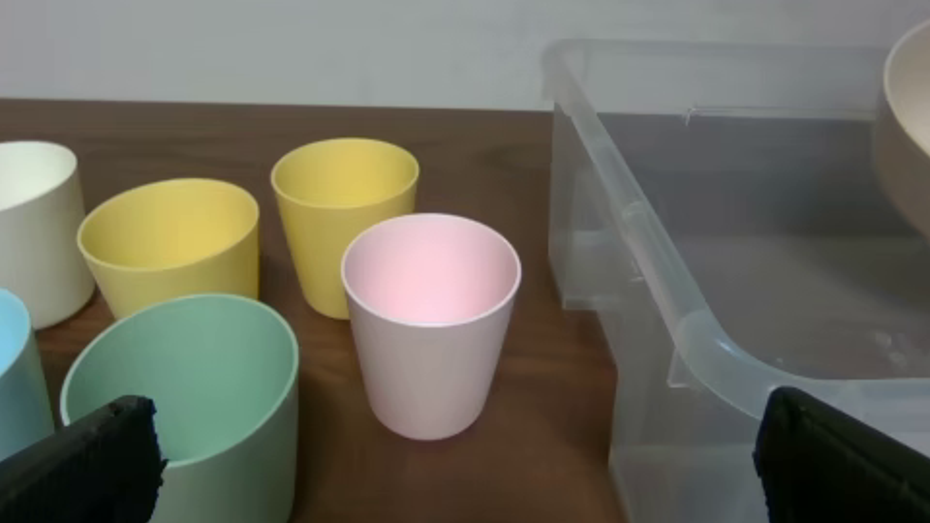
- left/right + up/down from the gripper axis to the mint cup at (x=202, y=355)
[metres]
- left: 0.098 metres, down: 0.094 metres
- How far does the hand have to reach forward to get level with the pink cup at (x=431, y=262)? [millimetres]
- roughly 190 millimetres
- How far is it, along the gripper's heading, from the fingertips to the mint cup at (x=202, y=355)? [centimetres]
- roughly 12.9 centimetres
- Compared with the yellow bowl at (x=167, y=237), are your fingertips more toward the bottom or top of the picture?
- bottom
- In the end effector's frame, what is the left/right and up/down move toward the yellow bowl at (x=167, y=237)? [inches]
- left: 5.6 inches, down: 3.3 inches
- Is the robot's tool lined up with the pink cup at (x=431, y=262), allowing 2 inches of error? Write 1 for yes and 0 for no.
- 0
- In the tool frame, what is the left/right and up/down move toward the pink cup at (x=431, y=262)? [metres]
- left: 0.007 metres, down: 0.087 metres
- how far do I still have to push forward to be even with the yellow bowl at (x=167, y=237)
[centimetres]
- roughly 20.9 centimetres
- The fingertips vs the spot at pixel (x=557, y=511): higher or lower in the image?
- higher
